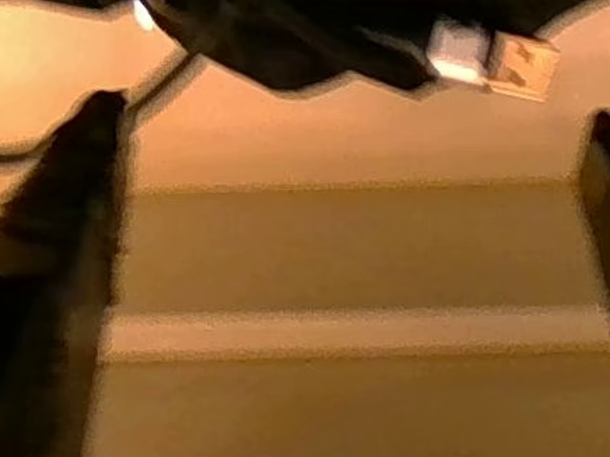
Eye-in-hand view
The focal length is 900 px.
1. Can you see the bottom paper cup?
No
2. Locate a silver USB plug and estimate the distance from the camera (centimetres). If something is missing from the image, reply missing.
<494, 59>, 19.1 centimeters
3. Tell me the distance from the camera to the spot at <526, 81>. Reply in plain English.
Judging by eye, the spot at <526, 81> is 19.4 centimeters from the camera.
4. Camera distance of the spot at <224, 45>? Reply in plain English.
The range from the camera to the spot at <224, 45> is 18.0 centimeters.
